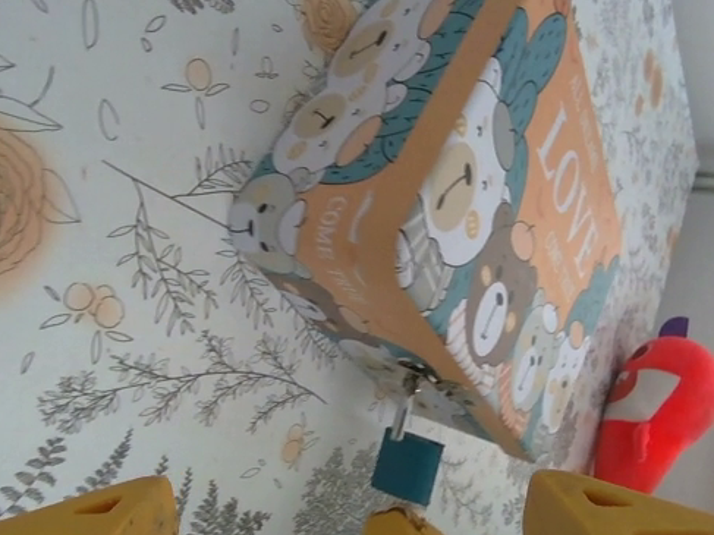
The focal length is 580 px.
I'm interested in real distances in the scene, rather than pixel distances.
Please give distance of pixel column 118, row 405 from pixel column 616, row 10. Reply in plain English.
The distance separating pixel column 118, row 405 and pixel column 616, row 10 is roughly 45.7 cm.
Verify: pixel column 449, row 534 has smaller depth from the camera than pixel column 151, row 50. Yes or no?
no
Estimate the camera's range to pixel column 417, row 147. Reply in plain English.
The camera depth at pixel column 417, row 147 is 16.5 cm.
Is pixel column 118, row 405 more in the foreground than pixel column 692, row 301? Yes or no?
yes
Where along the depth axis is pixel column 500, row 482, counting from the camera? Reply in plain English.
Pixel column 500, row 482 has a depth from the camera of 42.4 cm.
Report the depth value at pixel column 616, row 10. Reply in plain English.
Relative to the camera, pixel column 616, row 10 sits at a depth of 45.2 cm.
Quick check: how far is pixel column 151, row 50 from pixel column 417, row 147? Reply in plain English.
The distance from pixel column 151, row 50 to pixel column 417, row 147 is 8.1 cm.
